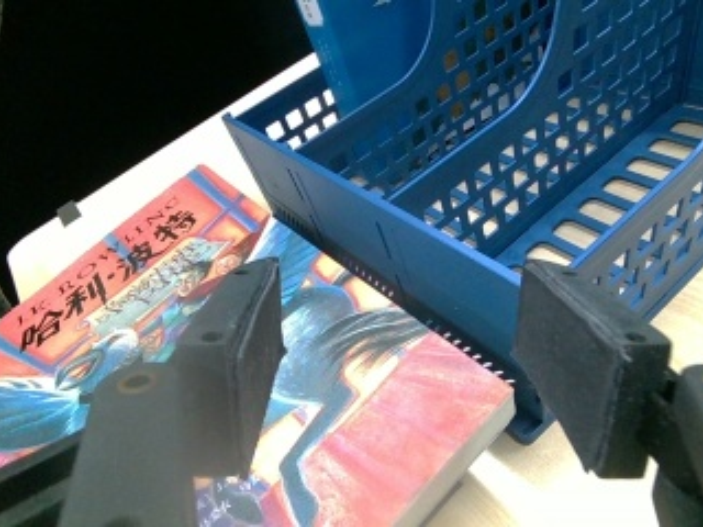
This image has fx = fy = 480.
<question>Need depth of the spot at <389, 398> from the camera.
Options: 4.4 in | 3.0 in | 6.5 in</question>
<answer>6.5 in</answer>
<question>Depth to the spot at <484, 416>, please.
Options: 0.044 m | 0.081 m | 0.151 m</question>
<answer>0.151 m</answer>
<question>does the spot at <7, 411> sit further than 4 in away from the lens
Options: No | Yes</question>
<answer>Yes</answer>
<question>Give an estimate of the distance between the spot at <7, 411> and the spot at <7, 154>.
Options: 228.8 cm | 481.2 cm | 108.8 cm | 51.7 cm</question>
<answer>108.8 cm</answer>
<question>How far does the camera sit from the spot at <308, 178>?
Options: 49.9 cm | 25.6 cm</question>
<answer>25.6 cm</answer>
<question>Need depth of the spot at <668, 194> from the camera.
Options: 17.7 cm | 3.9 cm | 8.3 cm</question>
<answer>17.7 cm</answer>
